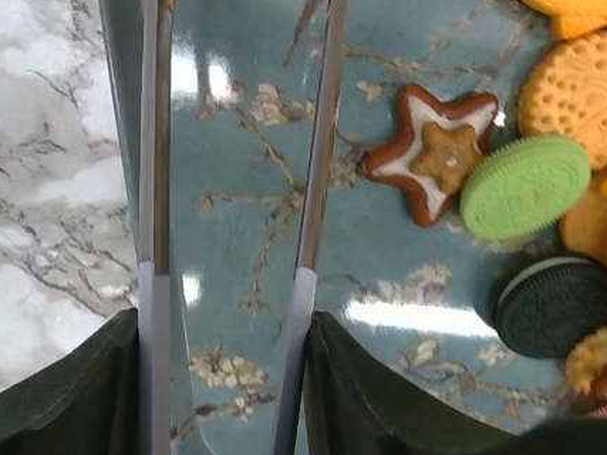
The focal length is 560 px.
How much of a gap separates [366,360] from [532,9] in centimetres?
15.8

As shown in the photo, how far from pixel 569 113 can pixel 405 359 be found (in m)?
0.112

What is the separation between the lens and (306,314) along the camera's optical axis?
131 mm

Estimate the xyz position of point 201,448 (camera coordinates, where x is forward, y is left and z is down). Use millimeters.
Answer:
(237, 45, 97)

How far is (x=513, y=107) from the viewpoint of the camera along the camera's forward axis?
0.698ft

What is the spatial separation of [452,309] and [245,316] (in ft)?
0.279

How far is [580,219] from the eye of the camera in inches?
8.49

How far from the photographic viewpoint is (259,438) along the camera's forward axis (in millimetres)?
242

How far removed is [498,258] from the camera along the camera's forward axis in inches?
9.00

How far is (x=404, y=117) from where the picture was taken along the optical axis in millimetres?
203

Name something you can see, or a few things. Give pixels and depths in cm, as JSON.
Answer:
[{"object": "blue-grey blossom-patterned tray", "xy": [248, 76], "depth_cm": 20.2}]

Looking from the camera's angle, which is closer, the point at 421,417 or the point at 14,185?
the point at 421,417

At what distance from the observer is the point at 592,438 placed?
3.4cm

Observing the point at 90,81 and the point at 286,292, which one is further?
the point at 286,292

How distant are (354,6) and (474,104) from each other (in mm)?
54

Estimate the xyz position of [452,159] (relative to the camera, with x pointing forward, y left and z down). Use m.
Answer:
(0.198, -0.051, -0.023)

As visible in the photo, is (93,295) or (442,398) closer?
(93,295)

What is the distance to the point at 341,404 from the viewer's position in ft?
0.287
